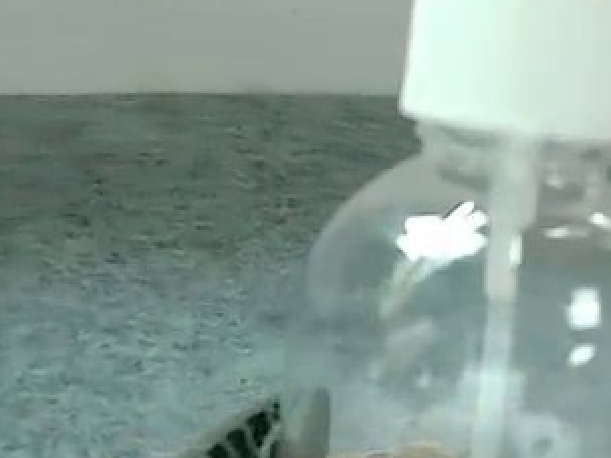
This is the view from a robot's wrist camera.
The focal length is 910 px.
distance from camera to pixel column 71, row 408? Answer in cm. About 21.0 centimetres from the camera.
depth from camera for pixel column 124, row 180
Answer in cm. That's 29.3 centimetres.
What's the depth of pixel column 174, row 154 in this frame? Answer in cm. The depth is 31.1 centimetres.
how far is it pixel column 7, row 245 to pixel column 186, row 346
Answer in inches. Approximately 2.4 inches.
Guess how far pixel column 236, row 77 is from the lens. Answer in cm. Its depth is about 35.2 centimetres.
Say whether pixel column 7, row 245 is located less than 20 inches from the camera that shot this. Yes.
